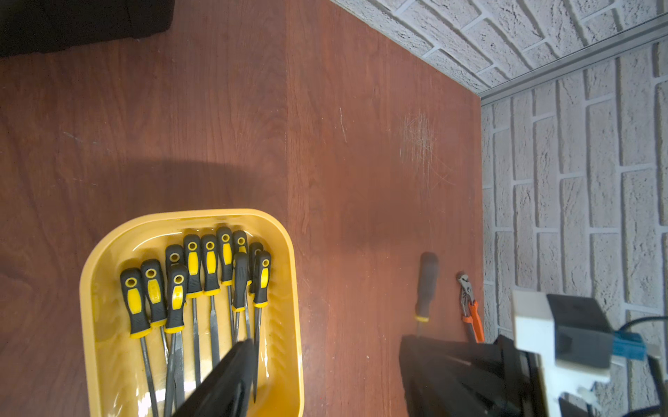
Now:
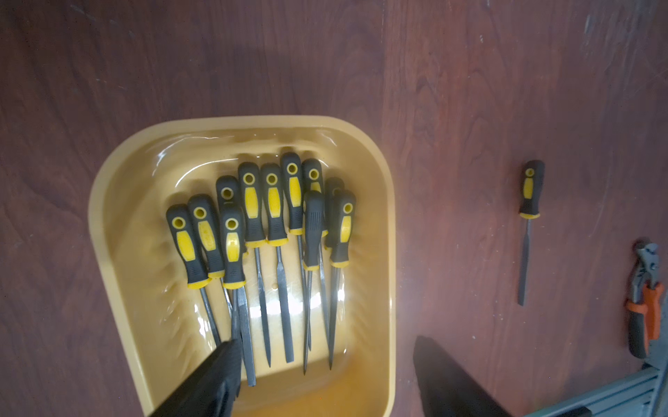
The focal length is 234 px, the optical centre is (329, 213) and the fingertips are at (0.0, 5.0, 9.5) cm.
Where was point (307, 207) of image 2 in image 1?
[236, 263]
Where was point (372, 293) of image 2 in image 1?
[286, 326]
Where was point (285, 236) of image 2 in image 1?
[218, 287]
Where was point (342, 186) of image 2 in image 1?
[261, 248]
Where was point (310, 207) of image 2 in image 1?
[238, 263]
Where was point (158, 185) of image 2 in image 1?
[116, 254]
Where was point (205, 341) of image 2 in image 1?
[138, 391]
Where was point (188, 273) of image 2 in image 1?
[132, 325]
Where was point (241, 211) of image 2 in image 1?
[186, 270]
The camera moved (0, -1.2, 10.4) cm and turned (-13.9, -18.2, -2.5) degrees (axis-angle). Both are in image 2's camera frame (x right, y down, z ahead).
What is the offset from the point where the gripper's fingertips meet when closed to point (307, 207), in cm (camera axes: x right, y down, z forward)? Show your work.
In image 1: (236, 263)
Lens distortion: small
With the camera's turn undone = (236, 263) rotated by (13.9, 18.2, 2.5) degrees = (315, 201)
Parallax in x = 315 - 307 = 8 px, too small to triangulate
Depth: about 17.9 cm
Right of the camera = (x - centre x) * depth / focal length = (307 - 329) * 17.9 / 234 = -1.7 cm
Down from the camera = (y - centre y) * depth / focal length = (207 - 213) * 17.9 / 234 = -0.5 cm
From the fingertips = (right, down, depth) - fingertips = (-1.7, -0.5, 17.9) - (0.0, 5.0, 9.5) = (-1.7, -5.5, 8.4) cm
If I closed now, would that point be between the fingertips? no
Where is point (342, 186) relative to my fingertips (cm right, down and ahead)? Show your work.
In image 1: (261, 248)
Lens distortion: small
With the camera's turn undone = (261, 248) rotated by (13.9, 18.2, 2.5) degrees = (337, 189)
Parallax in x = 337 - 342 = -5 px, too small to triangulate
Depth: about 19.8 cm
Right of the camera: about 1.1 cm
Down from the camera: about -2.1 cm
From the fingertips = (right, down, depth) - fingertips = (1.1, -2.1, 19.8) - (0.0, 5.0, 9.5) = (1.1, -7.1, 10.3) cm
If I closed now, would that point be between the fingertips? no
